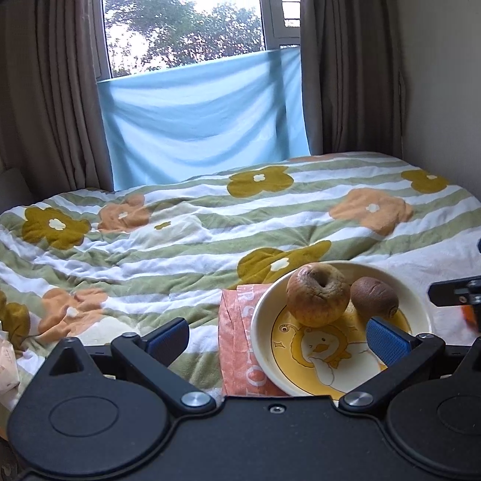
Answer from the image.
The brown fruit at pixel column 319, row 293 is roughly 7 centimeters across.
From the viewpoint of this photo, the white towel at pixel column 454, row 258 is 38 centimeters away.
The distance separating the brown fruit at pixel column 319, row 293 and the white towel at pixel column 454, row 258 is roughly 27 centimeters.
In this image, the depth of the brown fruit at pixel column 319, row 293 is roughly 28 centimeters.
